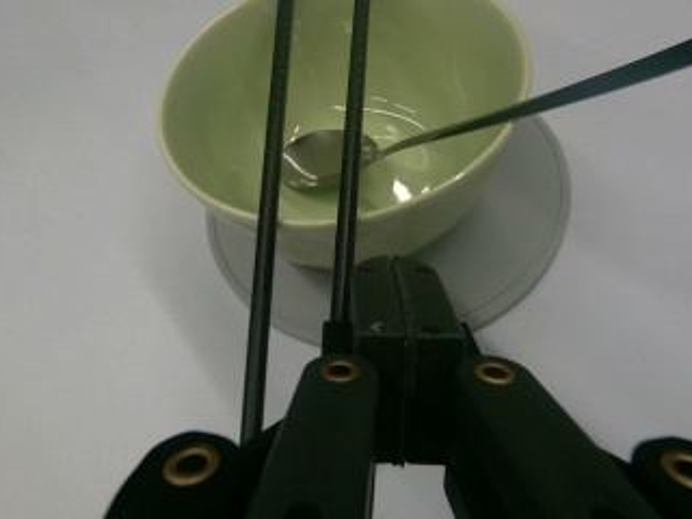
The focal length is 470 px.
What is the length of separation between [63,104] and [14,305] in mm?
132

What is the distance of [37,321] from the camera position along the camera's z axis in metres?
0.205

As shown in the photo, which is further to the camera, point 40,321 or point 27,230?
point 27,230

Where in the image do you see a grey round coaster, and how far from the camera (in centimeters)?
[522,228], 19.0 centimeters

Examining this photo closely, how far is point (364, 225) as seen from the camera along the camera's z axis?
0.105 metres

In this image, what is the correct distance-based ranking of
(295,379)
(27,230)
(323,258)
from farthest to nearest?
(27,230), (295,379), (323,258)

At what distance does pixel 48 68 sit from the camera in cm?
29.8

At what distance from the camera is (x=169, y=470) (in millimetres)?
55

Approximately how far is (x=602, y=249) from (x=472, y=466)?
149mm

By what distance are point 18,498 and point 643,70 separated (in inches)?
9.26

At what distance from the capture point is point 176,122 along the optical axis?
0.161 metres

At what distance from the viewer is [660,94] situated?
0.221 meters

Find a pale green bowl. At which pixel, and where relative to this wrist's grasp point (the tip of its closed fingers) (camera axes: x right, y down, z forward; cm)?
[210,120], offset (-6.0, -6.0, 6.7)

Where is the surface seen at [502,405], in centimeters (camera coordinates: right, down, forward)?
(2.1, 1.9, 6.3)

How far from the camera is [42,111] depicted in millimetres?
277

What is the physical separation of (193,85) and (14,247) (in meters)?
0.134

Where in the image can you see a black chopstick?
(353,161)

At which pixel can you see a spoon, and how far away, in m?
(323,156), 0.202 m

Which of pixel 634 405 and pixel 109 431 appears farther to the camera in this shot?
pixel 109 431

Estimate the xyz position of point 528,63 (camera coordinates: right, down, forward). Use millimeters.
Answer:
(55, -59, 141)

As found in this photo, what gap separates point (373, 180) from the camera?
0.656 ft
